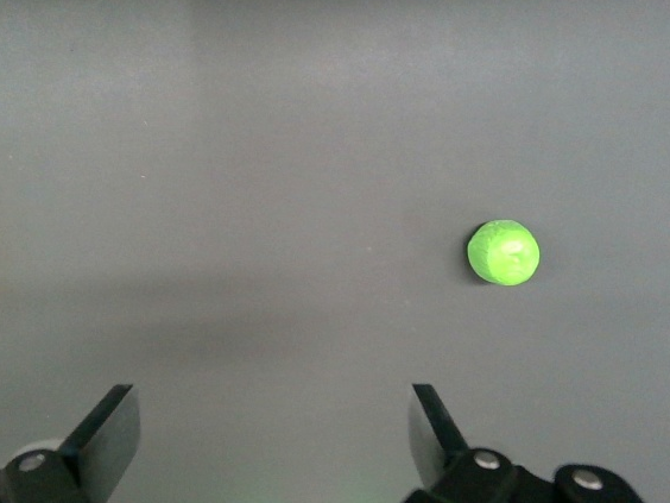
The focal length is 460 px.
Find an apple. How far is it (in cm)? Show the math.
Position in the image: (503, 252)
Edges: (466, 253), (539, 253)
Size in pixels = 539 - 466 = 73 px
True size ≈ 7.9 cm
Depth = focal length × true size / size in pixels = 460 × 7.9 / 73 = 49.8 cm
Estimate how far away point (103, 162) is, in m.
0.554
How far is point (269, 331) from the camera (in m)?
0.598
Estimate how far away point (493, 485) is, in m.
0.095
